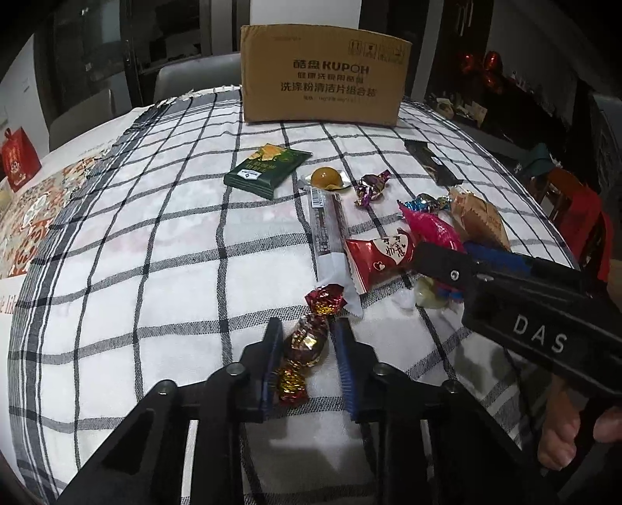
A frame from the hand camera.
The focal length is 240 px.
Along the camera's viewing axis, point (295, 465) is 84 millimetres out.
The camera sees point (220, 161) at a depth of 228 millimetres.
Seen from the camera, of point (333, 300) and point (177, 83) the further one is point (177, 83).
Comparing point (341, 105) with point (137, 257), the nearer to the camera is point (137, 257).
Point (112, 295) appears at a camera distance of 128 millimetres.
